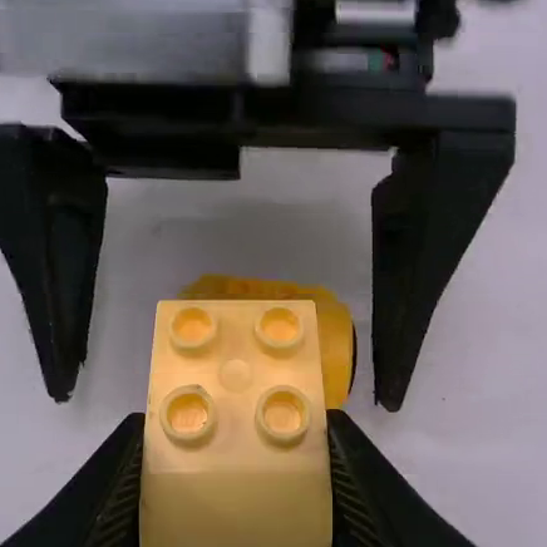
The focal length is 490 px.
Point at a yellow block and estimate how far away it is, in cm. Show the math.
Position in the image: (235, 457)
Edge pixels: (146, 427), (325, 427)
Span in pixels = 325 - 146 = 179 px
Physical span ≈ 3.1 cm
Depth = focal length * physical span / span in pixels = 490 * 3.1 / 179 = 8.5 cm
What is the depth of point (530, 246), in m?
0.206
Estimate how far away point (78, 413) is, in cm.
16.2
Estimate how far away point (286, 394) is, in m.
0.085
